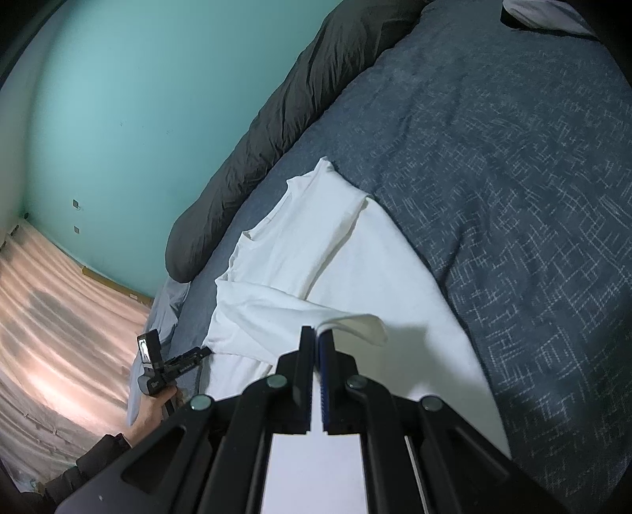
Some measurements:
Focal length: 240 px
Where in the image can you see the dark grey rolled duvet?
(277,118)

Guess how far the point at (427,225) is from the lens. In cm, please. Digits only.
18.9

